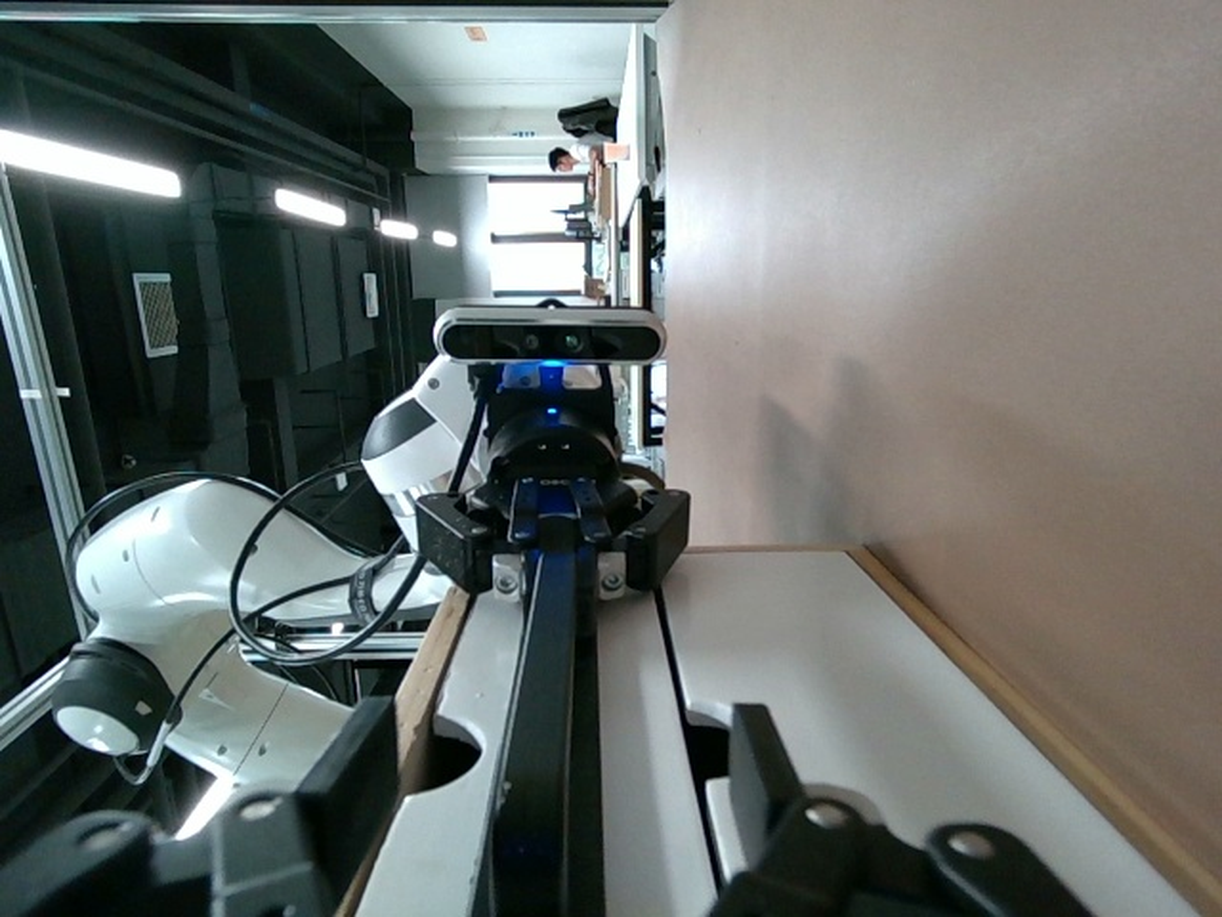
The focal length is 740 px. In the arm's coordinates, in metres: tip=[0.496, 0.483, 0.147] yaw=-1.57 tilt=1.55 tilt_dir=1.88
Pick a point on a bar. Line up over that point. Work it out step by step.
Bar: at (545, 688)
Where the gripper would land: (567, 730)
Error right in the image ≈ -0.019 m
Error up in the image ≈ -0.004 m
Image right, in the arm's axes = (cos(yaw), sin(yaw)) = (cos(-1.57), sin(-1.57)) = (0.001, -1.000)
Image up, in the arm's axes = (-sin(yaw), cos(yaw)) = (1.000, 0.001)
Move = error right × image right + error up × image up = -0.019 × (0.001, -1.000) + (-0.004) × (1.000, 0.001) = (-0.004, 0.019) m
New position = tip + move = (0.496, 0.483) + (-0.004, 0.019) = (0.492, 0.502) m
Length of the move = √((-0.004)² + 0.019²) = 0.019 m
Lined up to begin with (within 0.02 m)? 0.019 < 0.02, so yes
